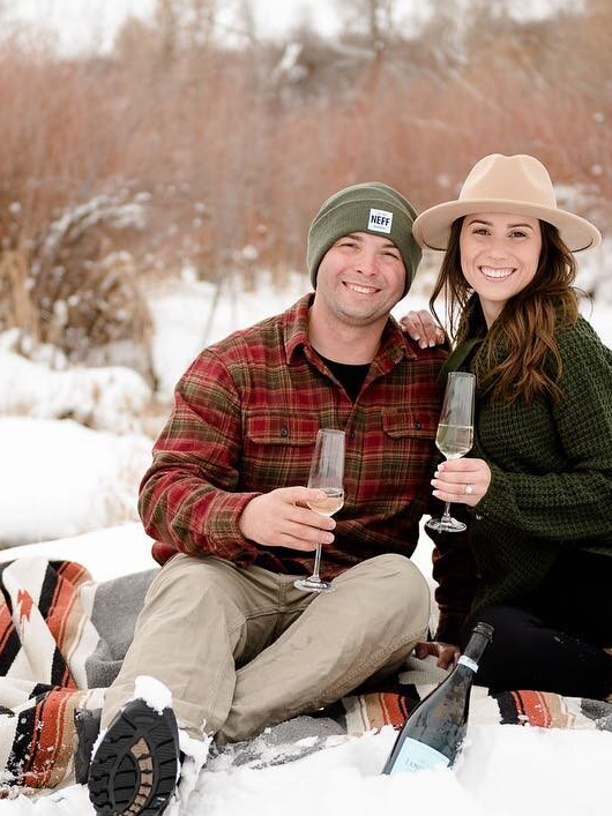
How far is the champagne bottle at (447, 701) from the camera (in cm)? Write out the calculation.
Edge pixels: (482, 622), (416, 772)
Physical size: about 39.3 cm
Size in pixels = sqrt((482 - 416)^2 + (772 - 622)^2) = 164 px
Focal length: about 1060 px
Depth = focal length * physical size / size in pixels = 1060 * 39.3 / 164 = 254.0 cm
